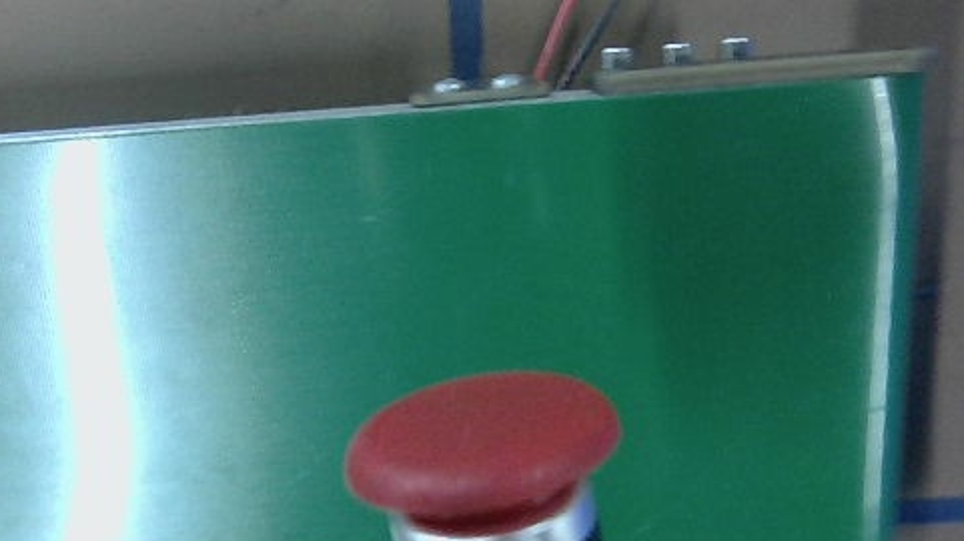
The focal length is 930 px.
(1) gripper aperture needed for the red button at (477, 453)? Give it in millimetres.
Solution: 43 millimetres
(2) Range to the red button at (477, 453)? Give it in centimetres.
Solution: 14.1 centimetres
